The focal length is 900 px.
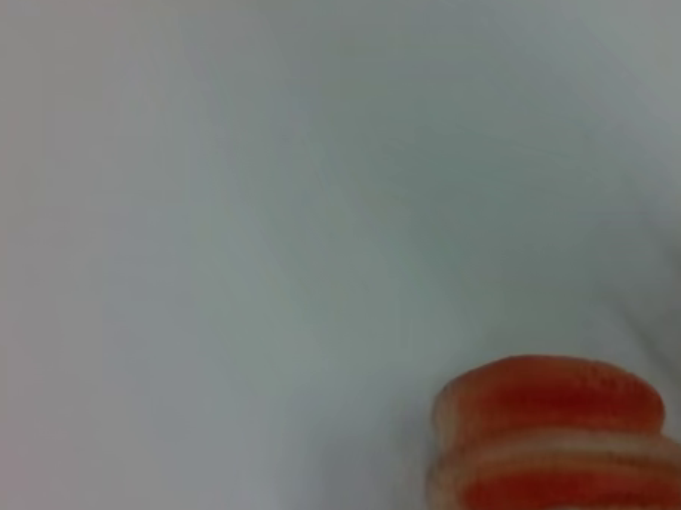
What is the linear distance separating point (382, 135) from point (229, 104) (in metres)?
0.04

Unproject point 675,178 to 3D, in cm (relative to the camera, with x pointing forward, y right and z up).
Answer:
(27.5, 10.2, 2.3)

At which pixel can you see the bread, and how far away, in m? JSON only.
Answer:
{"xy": [564, 507], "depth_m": 0.178}

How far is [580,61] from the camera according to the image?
28.9 centimetres

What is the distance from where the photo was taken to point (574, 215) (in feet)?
0.86

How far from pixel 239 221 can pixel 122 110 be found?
0.151ft

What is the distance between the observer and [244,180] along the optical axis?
0.25 meters

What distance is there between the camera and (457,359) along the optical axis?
0.777 ft

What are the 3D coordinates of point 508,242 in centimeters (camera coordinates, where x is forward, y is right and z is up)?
(25.6, 4.8, 0.4)

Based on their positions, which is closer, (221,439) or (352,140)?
(221,439)

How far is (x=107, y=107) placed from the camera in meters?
0.26

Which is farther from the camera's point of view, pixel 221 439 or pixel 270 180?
pixel 270 180

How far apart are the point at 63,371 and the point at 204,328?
0.114ft

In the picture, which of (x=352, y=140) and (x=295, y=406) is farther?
(x=352, y=140)

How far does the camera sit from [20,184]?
240 millimetres

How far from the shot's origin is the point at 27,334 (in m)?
0.22

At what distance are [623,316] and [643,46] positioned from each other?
0.324 feet

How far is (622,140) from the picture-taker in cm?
27.8
